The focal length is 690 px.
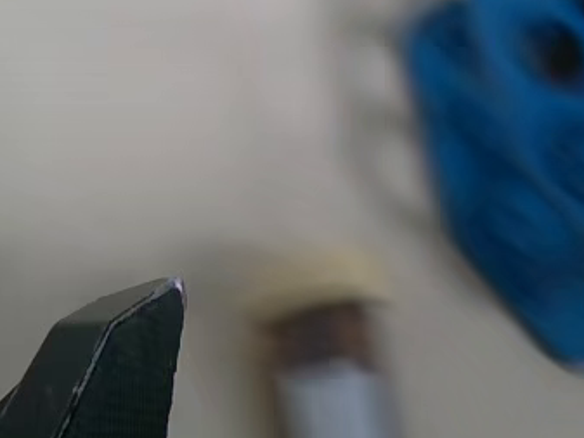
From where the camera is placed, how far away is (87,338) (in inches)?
2.93

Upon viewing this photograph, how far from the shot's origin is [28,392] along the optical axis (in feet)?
0.22

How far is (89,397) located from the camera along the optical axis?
0.07m

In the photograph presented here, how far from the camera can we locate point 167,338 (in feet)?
0.32

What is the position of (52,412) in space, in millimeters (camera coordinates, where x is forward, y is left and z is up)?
(65, 23, -18)

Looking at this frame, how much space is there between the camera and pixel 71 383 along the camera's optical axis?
0.07m

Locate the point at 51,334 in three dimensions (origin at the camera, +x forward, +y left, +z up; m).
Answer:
(0.077, 0.027, -0.013)

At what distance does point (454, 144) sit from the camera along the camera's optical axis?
206mm

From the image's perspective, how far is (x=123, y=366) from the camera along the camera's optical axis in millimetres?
78

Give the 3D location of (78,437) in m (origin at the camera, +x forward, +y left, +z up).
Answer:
(0.065, 0.020, -0.021)

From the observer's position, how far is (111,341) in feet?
0.25

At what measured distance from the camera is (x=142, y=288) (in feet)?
0.32
